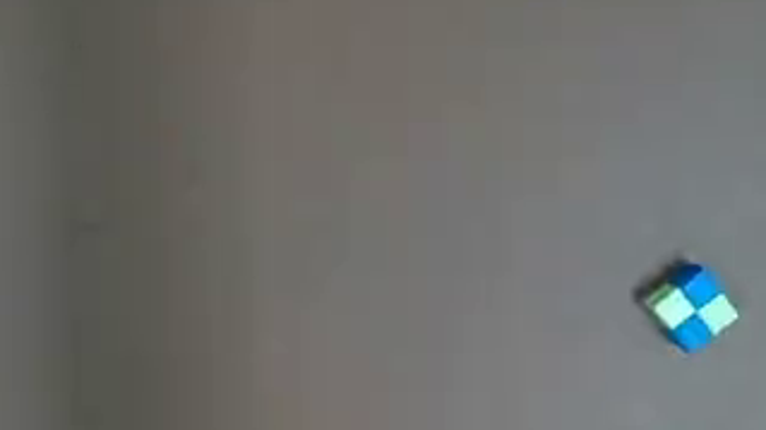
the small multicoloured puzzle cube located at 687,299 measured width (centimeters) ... 4.2
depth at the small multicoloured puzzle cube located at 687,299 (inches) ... 23.2
